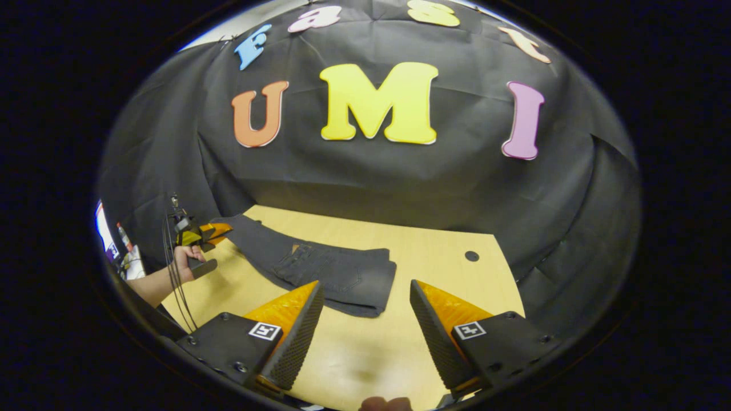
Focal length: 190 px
What is the distance between the camera and the jeans at (320, 268), in centimetres? Number only.

47.6

For this image, determine the depth of the table at (451, 251). Report lengths in centimetres. Number only.

57.6

Report the depth value at the point at (460, 254). Report lengths in centimetres. Number only.

55.7

I'd like the distance from the camera to the point at (274, 204). Report lengths in centimetres. Number only.

84.3

how far is the point at (471, 106) from the point at (482, 206) in real life
Report lengths in centimetres. Number only.

38.8

